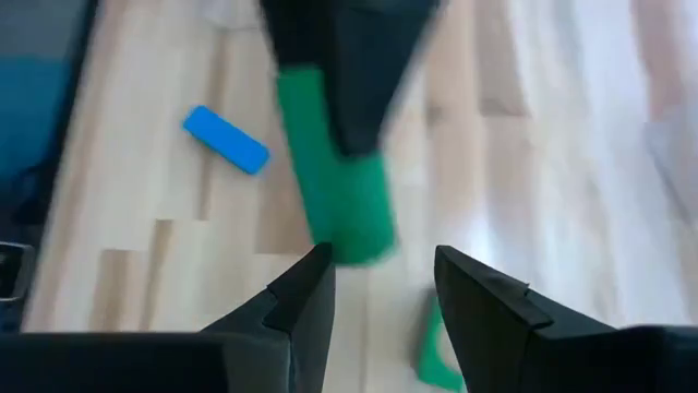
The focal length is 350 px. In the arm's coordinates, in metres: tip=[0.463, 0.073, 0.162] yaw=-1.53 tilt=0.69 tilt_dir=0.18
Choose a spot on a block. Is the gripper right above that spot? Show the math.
Block: at (332, 187)
Where the gripper would land: (390, 257)
Offset right in the image ≈ -0.016 m
Offset up in the image ≈ 0.018 m
Image right, in the arm's axes = (cos(yaw), sin(yaw)) = (cos(-1.53), sin(-1.53)) = (0.041, -0.999)
Image up, in the arm's axes = (-sin(yaw), cos(yaw)) = (0.999, 0.041)
Move = offset right × image right + offset up × image up = -0.016 × (0.041, -0.999) + 0.018 × (0.999, 0.041) = (0.017, 0.017) m
New position = tip + move = (0.463, 0.073) + (0.017, 0.017) = (0.480, 0.090) m
Length of the move = √(0.017² + 0.017²) = 0.024 m
Lined up (within 0.02 m)? 0.024 ≥ 0.02, so no
